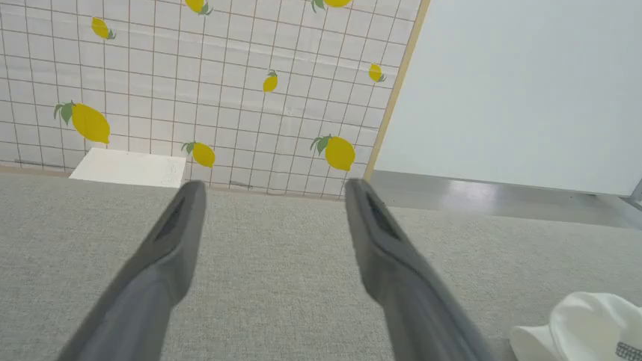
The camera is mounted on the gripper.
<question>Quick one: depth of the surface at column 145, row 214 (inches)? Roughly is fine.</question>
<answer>Roughly 13 in.</answer>
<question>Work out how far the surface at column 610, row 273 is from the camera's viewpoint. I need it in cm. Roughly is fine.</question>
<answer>43 cm, roughly.</answer>
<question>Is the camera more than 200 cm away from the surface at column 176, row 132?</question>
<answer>nope</answer>
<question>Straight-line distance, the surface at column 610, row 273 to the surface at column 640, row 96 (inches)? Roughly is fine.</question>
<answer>Straight line: 48 in.</answer>
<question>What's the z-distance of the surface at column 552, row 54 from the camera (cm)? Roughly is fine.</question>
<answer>Around 116 cm.</answer>
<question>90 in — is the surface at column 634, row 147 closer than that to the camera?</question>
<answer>yep</answer>
